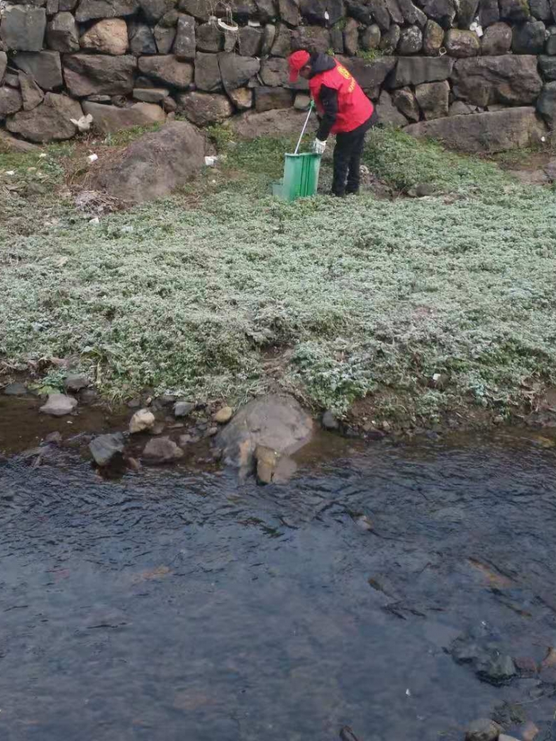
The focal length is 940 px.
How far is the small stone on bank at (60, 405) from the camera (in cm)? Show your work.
Opposite edges: (40, 406), (77, 406)
Physical size ≈ 23.6 cm
Apparent size = 77 - 40 = 37 px
Distance from the camera = focal length × physical size / apparent size = 940 × 23.6 / 37 = 599.6 cm
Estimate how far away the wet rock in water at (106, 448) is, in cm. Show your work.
Opposite edges: (88, 448), (124, 448)
Physical size ≈ 21.7 cm
Apparent size = 124 - 88 = 36 px
Distance from the camera = focal length × physical size / apparent size = 940 × 21.7 / 36 = 566.6 cm
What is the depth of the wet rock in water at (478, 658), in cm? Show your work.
Opposite edges: (456, 639), (512, 679)
Physical size ≈ 29.8 cm
Apparent size = √((512 - 456)² + (679 - 639)²) = 69 px
Distance from the camera = focal length × physical size / apparent size = 940 × 29.8 / 69 = 406.0 cm
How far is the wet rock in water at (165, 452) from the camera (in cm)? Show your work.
Opposite edges: (141, 454), (184, 454)
Physical size ≈ 25.3 cm
Apparent size = 184 - 141 = 43 px
Distance from the camera = focal length × physical size / apparent size = 940 × 25.3 / 43 = 553.1 cm
